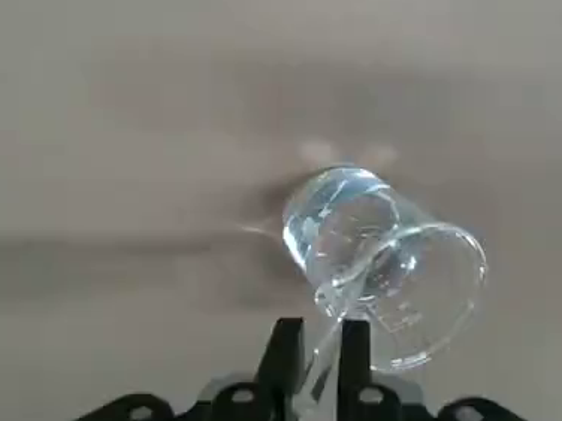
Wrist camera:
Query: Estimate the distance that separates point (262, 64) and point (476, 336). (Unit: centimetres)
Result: 19.7 cm
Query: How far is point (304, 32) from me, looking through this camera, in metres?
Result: 0.225 m
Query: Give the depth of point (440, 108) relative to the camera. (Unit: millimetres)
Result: 257 mm
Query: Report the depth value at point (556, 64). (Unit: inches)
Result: 10.5 in
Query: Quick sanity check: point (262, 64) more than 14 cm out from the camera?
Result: Yes
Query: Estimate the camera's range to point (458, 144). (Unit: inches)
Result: 10.5 in
